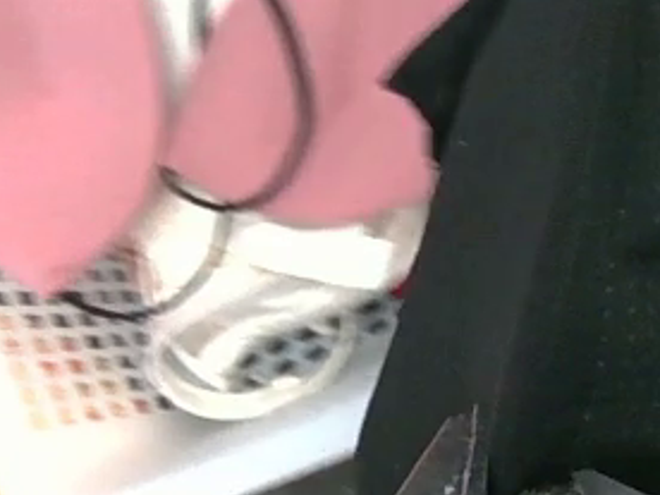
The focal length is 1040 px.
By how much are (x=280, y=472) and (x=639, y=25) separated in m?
0.261

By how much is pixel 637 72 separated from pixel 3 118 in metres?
0.311

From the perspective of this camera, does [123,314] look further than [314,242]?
Yes

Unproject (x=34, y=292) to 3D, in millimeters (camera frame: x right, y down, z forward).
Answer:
(-107, 18, 410)

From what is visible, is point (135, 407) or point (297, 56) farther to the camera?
point (135, 407)

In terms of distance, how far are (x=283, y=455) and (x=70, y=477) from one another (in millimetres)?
88

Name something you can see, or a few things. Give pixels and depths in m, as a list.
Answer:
- white basket [37,419]: 0.409 m

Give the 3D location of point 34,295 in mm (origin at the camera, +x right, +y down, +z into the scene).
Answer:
(-109, 19, 420)

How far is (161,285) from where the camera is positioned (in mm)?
424

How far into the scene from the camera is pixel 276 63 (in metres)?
0.400

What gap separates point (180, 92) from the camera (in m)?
0.405

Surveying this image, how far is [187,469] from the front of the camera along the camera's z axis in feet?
1.251

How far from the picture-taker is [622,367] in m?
0.142

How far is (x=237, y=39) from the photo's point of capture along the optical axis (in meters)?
0.403

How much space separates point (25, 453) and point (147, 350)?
0.196 feet

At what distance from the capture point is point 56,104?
1.329 feet

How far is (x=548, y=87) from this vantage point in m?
0.140
